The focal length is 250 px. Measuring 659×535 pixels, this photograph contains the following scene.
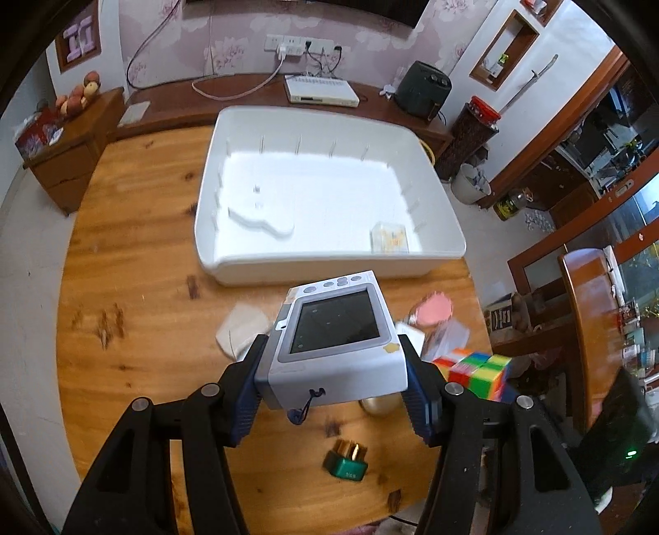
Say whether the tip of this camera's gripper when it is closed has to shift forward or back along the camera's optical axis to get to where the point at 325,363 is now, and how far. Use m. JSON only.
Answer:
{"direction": "back", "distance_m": 0.044}

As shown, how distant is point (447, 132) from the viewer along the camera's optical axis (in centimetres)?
114.5

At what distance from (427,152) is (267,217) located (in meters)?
1.120

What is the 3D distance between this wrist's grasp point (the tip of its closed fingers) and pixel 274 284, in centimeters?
17.2

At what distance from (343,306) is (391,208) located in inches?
12.00

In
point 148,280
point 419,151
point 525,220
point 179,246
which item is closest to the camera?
point 148,280

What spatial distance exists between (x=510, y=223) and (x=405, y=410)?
1968 millimetres

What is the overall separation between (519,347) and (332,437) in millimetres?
722

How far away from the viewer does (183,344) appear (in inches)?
9.34

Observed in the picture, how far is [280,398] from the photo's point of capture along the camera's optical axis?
0.089m

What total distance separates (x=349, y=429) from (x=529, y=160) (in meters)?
1.661

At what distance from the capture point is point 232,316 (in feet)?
0.800

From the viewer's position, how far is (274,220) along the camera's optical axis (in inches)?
11.84

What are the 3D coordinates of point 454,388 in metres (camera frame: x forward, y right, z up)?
(0.075, 0.043, -0.039)

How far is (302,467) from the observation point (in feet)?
0.720

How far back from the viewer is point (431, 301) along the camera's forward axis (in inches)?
12.69

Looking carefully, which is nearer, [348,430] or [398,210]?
[348,430]

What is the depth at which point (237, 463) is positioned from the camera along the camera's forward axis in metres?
0.203

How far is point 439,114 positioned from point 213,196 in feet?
5.141

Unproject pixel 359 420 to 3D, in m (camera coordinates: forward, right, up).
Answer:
(0.257, 0.034, -0.167)

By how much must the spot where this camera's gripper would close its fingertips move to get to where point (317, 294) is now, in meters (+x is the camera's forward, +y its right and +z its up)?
(0.011, -0.007, 0.025)

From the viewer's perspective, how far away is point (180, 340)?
0.779 feet

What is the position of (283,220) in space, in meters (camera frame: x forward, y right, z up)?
(0.305, -0.059, 0.068)

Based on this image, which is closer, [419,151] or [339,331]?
[339,331]

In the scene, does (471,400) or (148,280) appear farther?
(148,280)

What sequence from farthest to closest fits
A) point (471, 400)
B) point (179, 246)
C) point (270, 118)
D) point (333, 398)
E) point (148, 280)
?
point (270, 118) > point (179, 246) > point (148, 280) > point (333, 398) > point (471, 400)

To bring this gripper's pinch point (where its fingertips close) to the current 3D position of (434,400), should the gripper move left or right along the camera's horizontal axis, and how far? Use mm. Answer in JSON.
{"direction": "right", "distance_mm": 34}
